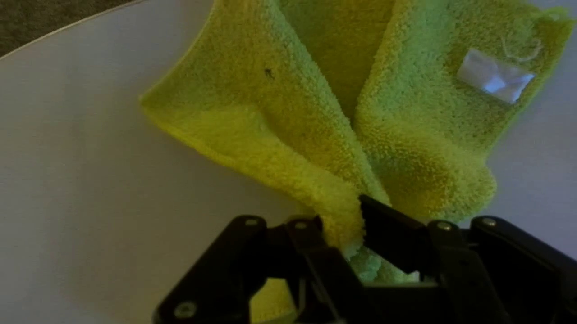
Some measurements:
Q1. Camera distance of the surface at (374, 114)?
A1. Looks like 7.0 in.

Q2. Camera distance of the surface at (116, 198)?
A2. Looks like 9.4 in.

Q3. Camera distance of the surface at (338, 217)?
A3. Looks like 5.5 in.

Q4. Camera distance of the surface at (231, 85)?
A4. Looks like 7.0 in.

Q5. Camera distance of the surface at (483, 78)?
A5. Looks like 7.2 in.

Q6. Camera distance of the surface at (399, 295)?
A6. Looks like 3.6 in.

